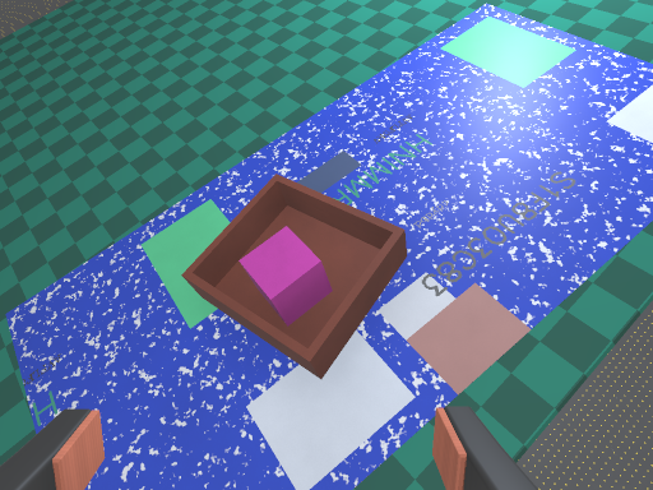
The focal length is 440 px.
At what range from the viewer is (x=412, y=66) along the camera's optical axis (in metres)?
0.464

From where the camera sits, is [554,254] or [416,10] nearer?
[554,254]

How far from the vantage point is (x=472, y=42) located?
46.8 cm

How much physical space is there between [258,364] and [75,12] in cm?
73.0

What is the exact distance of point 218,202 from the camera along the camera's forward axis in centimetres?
40.6

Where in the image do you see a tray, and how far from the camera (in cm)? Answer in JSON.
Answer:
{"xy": [339, 254], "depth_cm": 34.3}

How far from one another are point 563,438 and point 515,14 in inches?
28.17

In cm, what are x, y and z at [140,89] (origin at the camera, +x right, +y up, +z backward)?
(-23.3, 19.4, -54.6)

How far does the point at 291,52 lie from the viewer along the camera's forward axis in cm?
52.7

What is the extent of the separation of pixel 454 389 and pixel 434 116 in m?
0.257

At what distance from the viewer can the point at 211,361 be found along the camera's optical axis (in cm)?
31.5

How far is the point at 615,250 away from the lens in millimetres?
303

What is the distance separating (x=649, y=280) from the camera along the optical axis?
0.287 metres

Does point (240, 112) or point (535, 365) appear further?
point (240, 112)

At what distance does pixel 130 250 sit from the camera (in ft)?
1.290

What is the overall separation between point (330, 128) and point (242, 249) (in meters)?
0.160

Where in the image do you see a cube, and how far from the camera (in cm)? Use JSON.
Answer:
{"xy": [287, 274], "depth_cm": 29.0}

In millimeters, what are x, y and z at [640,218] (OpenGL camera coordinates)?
(226, 19, -313)

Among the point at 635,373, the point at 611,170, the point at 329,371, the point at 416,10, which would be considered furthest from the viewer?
the point at 635,373
